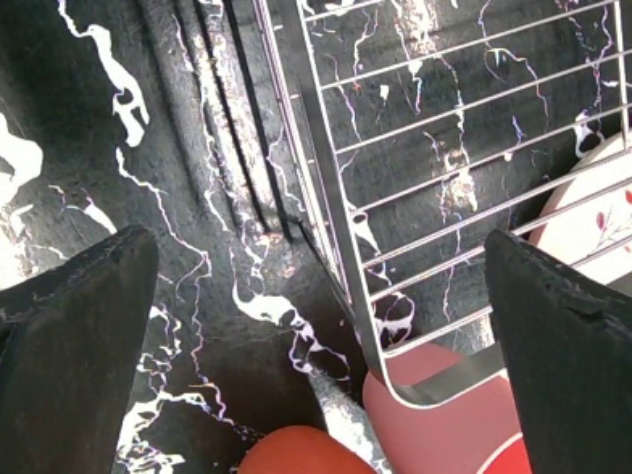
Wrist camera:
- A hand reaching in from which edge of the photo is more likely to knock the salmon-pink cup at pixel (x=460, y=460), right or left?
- Right
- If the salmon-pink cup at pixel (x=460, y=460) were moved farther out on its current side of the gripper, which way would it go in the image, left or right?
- Right
